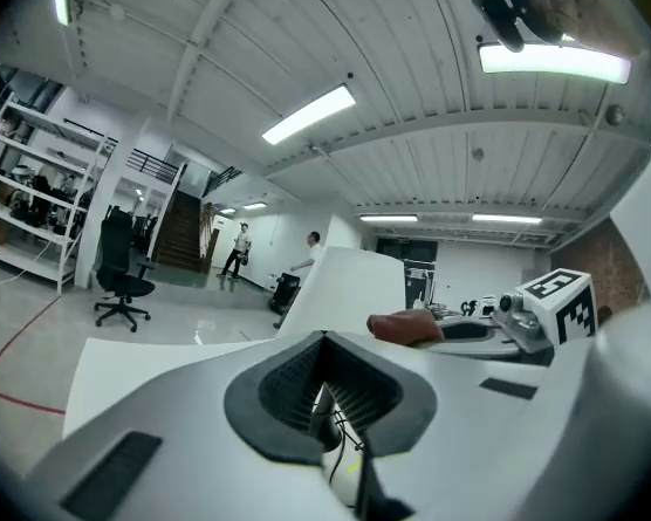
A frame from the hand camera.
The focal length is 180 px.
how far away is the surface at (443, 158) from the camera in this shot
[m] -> 1.88 m
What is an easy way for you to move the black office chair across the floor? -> Push it on its wheels
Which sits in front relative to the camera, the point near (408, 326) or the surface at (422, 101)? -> the point near (408, 326)
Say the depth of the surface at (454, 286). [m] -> 3.64 m
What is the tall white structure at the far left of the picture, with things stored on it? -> A shelving rack
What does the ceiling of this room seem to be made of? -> It seems to be made of white-painted corrugated metal.
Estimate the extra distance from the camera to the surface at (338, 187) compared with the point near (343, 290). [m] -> 3.11 m
